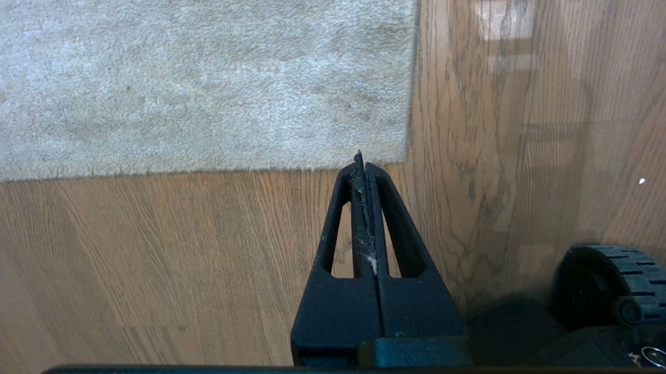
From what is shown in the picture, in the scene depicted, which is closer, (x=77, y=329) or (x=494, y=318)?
(x=494, y=318)

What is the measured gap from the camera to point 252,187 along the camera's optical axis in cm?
46.5

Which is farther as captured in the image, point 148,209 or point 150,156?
point 148,209

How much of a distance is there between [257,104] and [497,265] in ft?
1.360

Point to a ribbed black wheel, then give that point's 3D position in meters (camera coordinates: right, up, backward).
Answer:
(619, 275), at (0.334, -0.095, -0.390)

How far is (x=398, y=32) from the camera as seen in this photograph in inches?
14.39

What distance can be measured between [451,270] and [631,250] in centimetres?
22.0

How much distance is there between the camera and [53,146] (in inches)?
17.43

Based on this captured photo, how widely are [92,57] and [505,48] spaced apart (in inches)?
18.88

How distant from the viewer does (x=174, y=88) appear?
0.402m

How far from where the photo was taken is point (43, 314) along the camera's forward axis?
0.581 metres

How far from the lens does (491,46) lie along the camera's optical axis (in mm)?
381

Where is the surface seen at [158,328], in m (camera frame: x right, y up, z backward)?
(-0.305, -0.235, -0.585)

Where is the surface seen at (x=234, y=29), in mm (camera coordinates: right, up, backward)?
(-110, 183, -372)

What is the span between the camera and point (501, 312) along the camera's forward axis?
1.725 feet

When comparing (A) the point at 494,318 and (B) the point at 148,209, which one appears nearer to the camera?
(B) the point at 148,209

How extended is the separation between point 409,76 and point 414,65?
0.53 inches

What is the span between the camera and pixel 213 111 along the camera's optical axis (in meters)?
0.411
